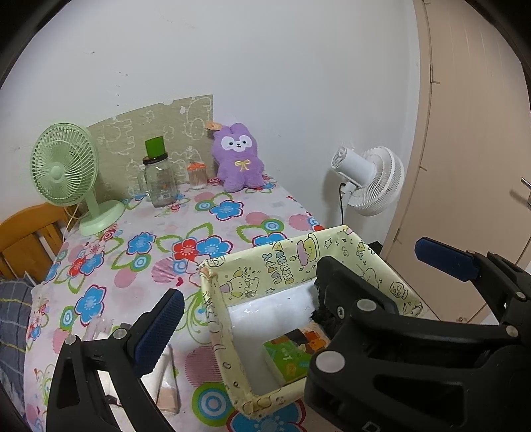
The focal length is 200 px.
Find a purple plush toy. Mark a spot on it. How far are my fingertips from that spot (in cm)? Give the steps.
Where the fingertips would meet: at (267, 285), depth ≈ 13.1 cm
Purple plush toy: at (235, 150), depth ≈ 53.6 cm
Ahead = object depth - fingertip depth = 53.6 - 13.1 = 40.5 cm
Right of the fingertips ≈ -9.1 cm
Down from the fingertips ≈ -26.2 cm
Total distance = √(ahead² + right² + down²) = √(40.5² + (-9.1)² + (-26.2)²) = 49.1 cm
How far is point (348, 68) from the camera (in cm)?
56.9
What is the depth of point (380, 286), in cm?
20.4
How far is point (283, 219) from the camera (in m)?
0.451
